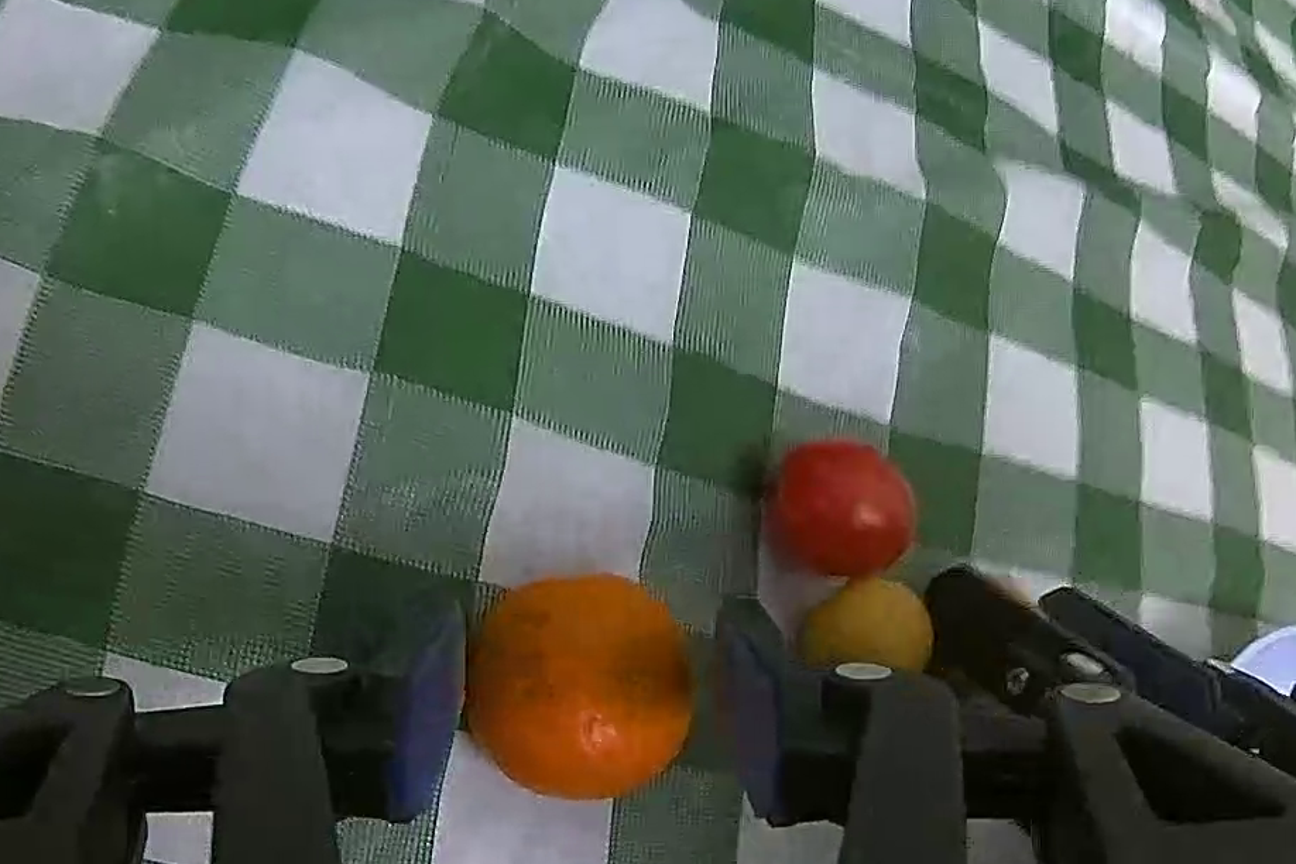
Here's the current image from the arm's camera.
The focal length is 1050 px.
The estimated width of the red tomato is 32 millimeters.
In the comparison between the yellow ball and the orange fruit at x=580, y=691, the closer to the camera is the orange fruit.
The distance between the camera and the red tomato comes out to 212 millimeters.
